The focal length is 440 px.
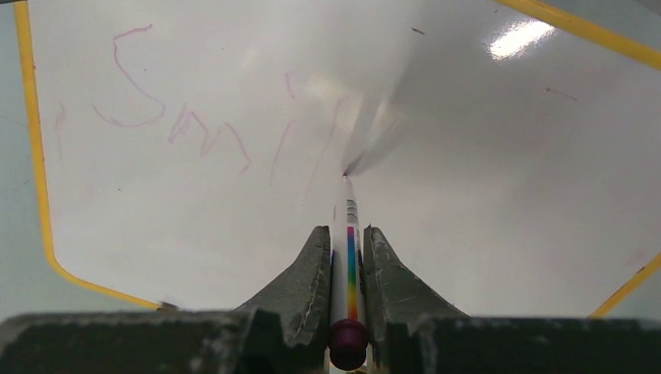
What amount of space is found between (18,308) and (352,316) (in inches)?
13.87

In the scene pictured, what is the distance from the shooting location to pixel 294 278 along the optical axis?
98 millimetres

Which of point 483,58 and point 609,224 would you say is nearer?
point 483,58

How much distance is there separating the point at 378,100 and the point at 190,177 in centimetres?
11.4

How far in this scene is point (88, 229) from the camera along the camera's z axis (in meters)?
0.284

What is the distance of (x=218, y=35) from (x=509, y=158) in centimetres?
14.8

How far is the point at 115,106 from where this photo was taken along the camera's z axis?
22.7 centimetres

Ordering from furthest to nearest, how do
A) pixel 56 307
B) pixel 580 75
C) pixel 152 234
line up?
pixel 56 307
pixel 152 234
pixel 580 75

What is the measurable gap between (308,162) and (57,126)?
13.7cm

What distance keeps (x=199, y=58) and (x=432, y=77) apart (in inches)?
4.22

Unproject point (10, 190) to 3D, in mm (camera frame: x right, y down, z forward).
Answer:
(-250, 3, 351)

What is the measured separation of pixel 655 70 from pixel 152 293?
1.054 feet

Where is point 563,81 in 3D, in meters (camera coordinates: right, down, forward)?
(0.101, -0.046, 0.184)

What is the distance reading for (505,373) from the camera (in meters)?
0.031

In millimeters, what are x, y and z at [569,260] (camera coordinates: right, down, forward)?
(135, 42, 240)

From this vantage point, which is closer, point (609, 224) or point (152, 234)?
point (609, 224)

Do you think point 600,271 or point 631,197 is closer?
point 631,197

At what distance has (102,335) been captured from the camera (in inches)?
1.37

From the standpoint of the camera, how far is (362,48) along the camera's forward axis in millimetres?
190

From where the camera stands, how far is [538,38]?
0.577ft

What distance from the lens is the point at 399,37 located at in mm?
184

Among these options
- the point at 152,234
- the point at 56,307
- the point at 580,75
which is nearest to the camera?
the point at 580,75

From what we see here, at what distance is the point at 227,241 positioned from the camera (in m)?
0.271
